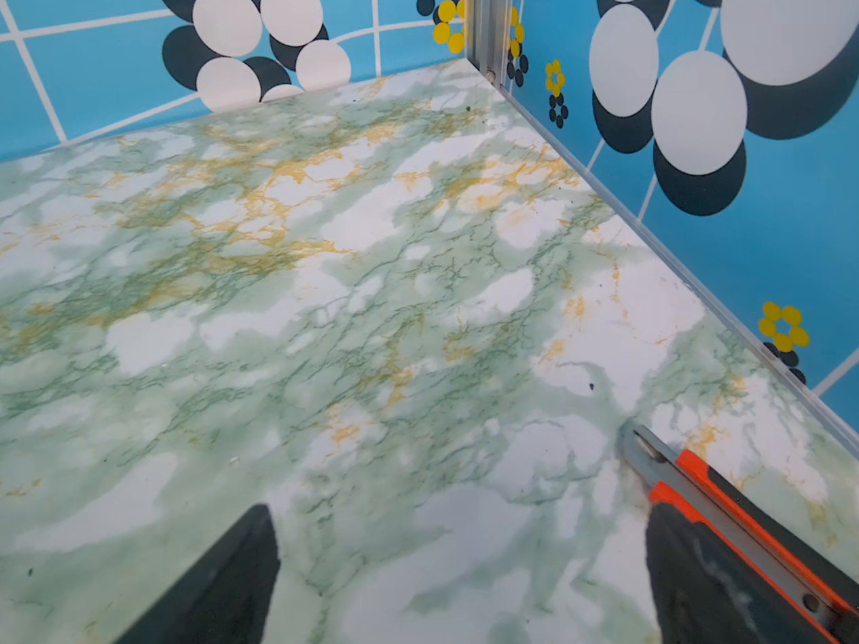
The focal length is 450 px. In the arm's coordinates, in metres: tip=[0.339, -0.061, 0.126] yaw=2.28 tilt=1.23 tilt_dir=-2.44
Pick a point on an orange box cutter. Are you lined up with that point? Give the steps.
Orange box cutter: pixel (760, 527)
Where the gripper would land if lowered straight down: (451, 621)
Error right in the picture ≈ 0.127 m
Error up in the picture ≈ 0.027 m
Picture right, in the arm's axes = (cos(yaw), sin(yaw)) = (cos(2.28), sin(2.28)) = (-0.651, 0.759)
Picture up, in the arm's axes = (-sin(yaw), cos(yaw)) = (-0.759, -0.651)
Move = error right · picture right + error up · picture up = 0.127 · (-0.651, 0.759) + 0.027 · (-0.759, -0.651) = (-0.103, 0.079) m
Target = tip + move = (0.339, -0.061) + (-0.103, 0.079) = (0.236, 0.018) m
Length of the move = √((-0.103)² + 0.079²) = 0.130 m
Lined up (within 0.02 m)? 0.130 ≥ 0.02, so no
